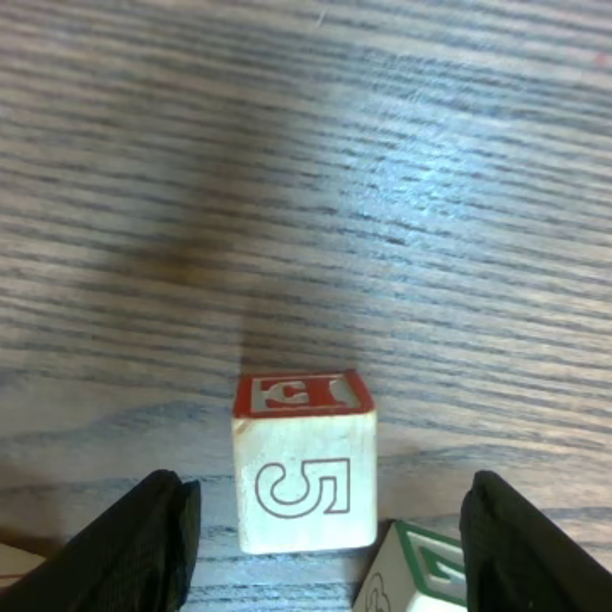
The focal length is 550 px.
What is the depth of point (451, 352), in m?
0.142
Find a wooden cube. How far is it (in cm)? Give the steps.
Location: (303, 413)
Opposite edges: (234, 465), (375, 458)
Apparent span = sqrt((375 - 234)^2 + (465 - 458)^2) = 141 px
True span: about 2.9 cm
Depth = focal length * true span / apparent span = 550 * 2.9 / 141 = 11.3 cm
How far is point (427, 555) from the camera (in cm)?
13.7
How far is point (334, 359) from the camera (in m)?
0.141
